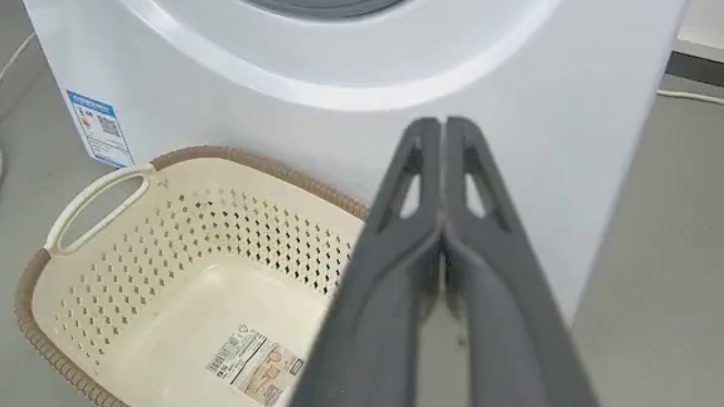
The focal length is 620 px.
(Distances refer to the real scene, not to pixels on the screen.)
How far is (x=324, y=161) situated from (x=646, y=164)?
469 mm

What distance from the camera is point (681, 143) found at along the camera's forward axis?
32.80 inches

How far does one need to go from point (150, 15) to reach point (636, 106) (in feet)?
1.426

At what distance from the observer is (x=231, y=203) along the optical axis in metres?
0.673

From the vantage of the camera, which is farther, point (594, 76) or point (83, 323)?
point (83, 323)

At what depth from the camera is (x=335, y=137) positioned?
56.4 cm

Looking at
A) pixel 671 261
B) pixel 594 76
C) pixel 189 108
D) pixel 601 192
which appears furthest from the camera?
pixel 671 261

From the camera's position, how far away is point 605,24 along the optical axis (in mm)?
366

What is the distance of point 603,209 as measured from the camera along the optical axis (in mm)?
476

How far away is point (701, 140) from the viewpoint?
83.4 centimetres

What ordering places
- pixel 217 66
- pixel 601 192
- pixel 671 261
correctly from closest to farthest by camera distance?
1. pixel 601 192
2. pixel 217 66
3. pixel 671 261

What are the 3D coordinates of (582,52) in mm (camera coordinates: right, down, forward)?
(144, -99, 387)

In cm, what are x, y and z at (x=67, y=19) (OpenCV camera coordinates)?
(-29.7, -18.6, 62.8)

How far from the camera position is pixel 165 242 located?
0.672 meters

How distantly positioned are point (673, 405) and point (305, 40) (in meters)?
0.490

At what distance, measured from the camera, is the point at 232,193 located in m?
0.662

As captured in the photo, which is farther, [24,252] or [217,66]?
[24,252]

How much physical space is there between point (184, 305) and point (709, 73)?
31.55 inches

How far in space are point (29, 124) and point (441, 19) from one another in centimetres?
70.0

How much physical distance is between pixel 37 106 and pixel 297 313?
0.542 meters

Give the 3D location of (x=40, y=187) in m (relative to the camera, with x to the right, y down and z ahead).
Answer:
(-0.403, -0.024, 0.823)

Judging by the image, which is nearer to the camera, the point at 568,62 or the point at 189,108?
the point at 568,62

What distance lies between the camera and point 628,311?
0.672 meters
